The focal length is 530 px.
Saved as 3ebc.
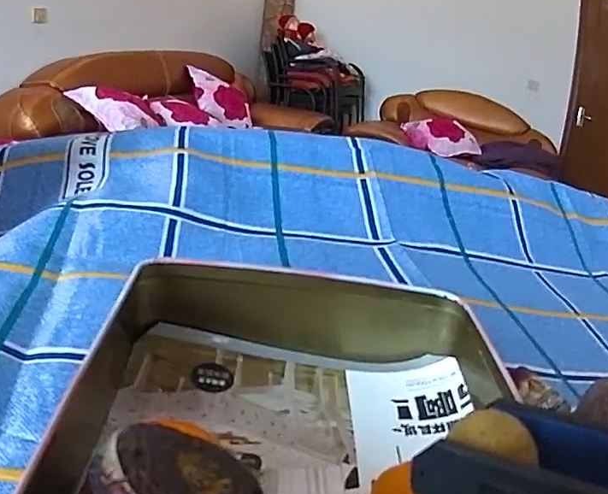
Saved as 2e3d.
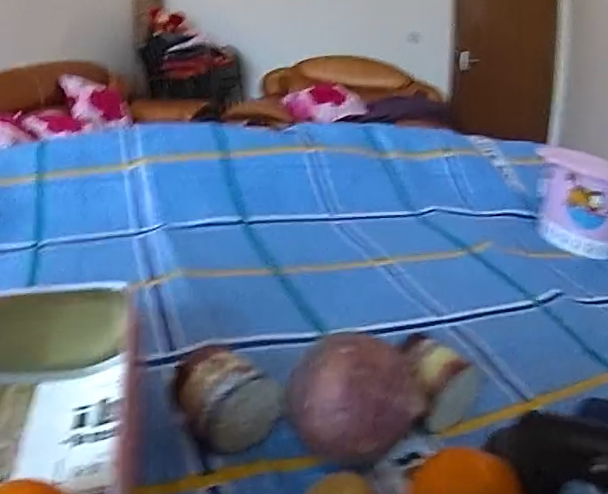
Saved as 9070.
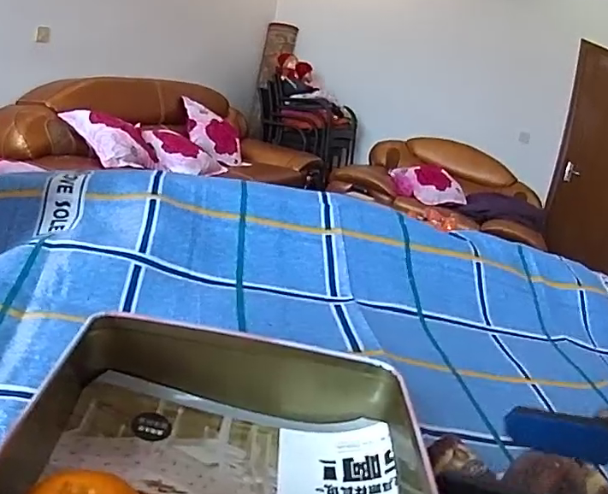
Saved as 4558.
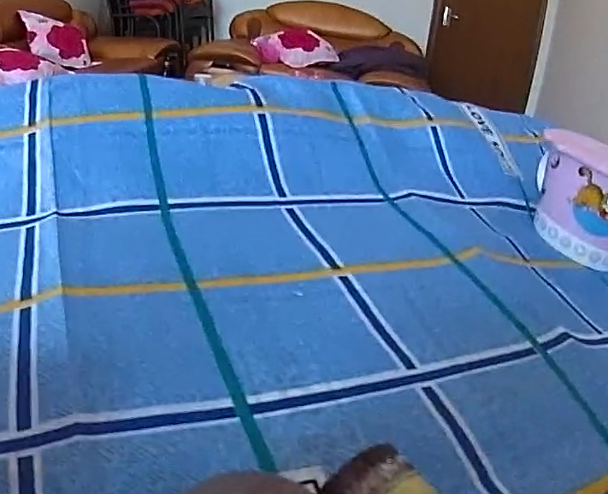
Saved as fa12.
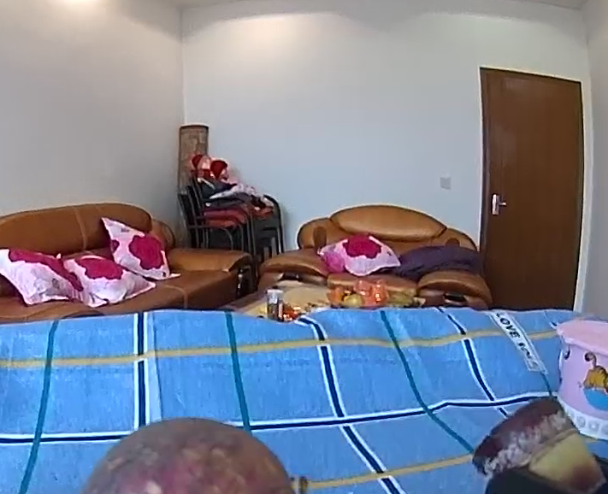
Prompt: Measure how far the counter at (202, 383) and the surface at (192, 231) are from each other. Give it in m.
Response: 3.85

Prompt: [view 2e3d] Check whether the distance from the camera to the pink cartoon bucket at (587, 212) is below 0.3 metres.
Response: No.

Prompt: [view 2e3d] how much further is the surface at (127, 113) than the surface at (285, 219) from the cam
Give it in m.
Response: 2.75

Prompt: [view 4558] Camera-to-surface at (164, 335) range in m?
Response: 0.20

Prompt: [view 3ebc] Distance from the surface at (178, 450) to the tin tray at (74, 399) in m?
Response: 0.05

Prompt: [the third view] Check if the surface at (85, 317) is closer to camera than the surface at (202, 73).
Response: Yes.

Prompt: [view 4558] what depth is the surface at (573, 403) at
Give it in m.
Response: 0.21

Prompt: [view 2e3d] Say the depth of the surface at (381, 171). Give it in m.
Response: 0.49

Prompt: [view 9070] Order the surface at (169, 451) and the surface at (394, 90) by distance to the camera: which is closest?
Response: surface at (169, 451)

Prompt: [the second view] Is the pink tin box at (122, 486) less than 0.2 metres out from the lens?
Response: Yes.

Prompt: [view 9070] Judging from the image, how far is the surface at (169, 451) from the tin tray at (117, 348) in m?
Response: 0.06

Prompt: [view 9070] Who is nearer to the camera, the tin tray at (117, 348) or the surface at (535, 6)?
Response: tin tray at (117, 348)

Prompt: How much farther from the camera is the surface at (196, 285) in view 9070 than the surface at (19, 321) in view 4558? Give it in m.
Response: 0.19

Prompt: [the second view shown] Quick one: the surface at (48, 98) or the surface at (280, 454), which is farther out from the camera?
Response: surface at (48, 98)

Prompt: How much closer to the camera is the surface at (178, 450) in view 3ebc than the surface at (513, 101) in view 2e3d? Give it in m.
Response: 3.93

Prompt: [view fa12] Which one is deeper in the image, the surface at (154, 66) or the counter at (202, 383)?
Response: surface at (154, 66)

